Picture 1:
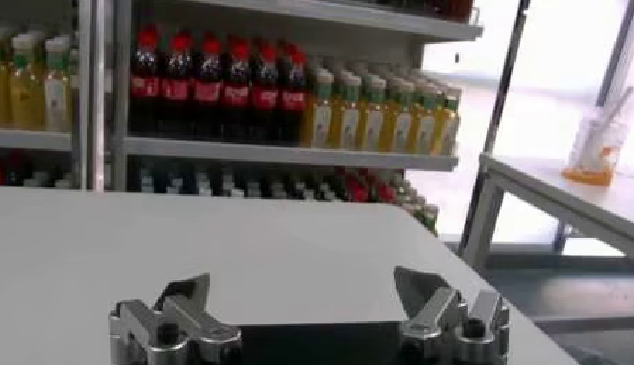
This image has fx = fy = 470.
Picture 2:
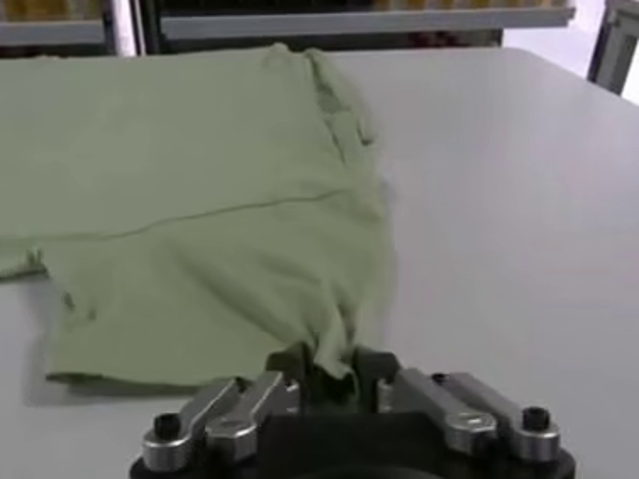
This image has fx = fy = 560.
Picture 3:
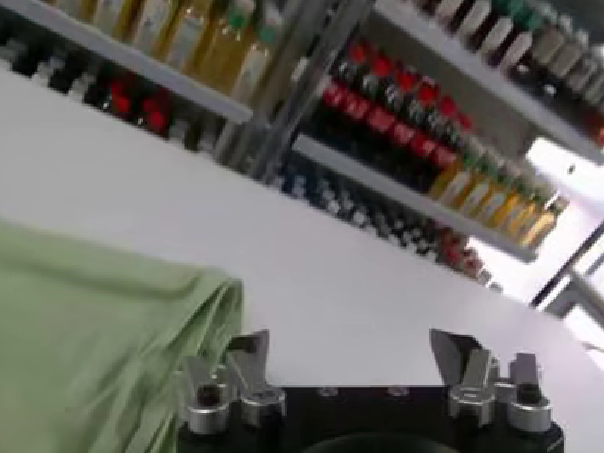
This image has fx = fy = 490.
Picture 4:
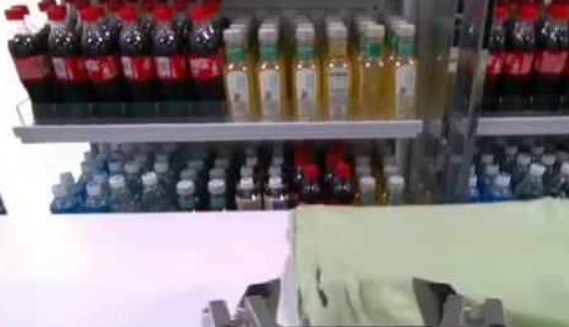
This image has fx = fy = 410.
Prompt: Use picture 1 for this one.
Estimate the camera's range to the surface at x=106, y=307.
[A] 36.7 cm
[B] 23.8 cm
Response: A

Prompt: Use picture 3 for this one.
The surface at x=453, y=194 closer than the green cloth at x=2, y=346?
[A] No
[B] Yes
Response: A

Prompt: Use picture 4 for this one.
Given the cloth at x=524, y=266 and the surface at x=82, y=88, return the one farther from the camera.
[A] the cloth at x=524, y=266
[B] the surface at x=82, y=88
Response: B

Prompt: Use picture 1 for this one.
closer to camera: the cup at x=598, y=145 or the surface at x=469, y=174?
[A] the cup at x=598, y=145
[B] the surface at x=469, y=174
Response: A

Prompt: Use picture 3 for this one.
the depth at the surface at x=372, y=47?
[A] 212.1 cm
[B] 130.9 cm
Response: B

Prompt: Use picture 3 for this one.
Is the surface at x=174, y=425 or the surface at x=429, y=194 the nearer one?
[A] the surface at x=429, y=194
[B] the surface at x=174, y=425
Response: B

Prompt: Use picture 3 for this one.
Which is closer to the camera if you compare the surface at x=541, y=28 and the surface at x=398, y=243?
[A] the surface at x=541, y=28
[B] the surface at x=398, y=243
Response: A

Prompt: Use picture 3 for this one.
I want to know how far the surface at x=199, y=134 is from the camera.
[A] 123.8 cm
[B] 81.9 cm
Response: A

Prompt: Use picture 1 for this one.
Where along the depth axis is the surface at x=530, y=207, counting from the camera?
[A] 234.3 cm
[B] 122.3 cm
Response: A

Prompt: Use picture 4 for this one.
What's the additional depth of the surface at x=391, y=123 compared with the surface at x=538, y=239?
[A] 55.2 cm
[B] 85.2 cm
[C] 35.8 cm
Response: A

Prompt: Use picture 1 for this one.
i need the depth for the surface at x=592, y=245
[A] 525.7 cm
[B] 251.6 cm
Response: B

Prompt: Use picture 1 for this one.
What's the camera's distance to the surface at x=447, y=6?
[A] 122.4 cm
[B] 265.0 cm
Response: A

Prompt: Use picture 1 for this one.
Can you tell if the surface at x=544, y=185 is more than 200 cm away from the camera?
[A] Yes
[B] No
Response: B

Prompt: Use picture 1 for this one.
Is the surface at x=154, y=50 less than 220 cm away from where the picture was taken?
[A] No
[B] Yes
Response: B

